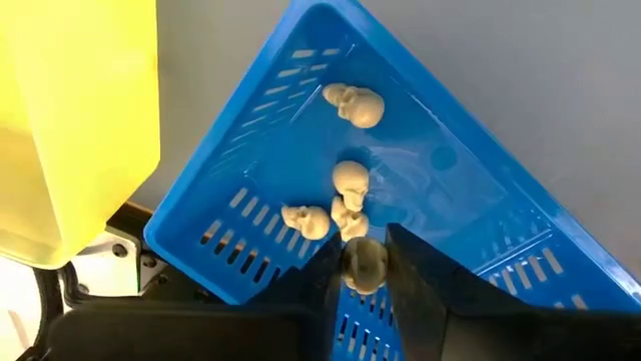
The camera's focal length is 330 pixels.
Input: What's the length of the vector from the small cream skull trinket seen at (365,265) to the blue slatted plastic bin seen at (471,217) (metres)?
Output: Approximately 0.089 m
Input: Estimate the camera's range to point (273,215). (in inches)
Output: Approximately 6.6 in
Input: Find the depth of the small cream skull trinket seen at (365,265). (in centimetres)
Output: Approximately 9.0 cm
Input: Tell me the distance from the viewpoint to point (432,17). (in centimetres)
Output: Approximately 12.0 cm
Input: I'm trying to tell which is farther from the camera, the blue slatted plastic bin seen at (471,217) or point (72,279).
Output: Point (72,279)
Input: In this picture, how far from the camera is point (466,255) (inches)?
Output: Approximately 6.4 in
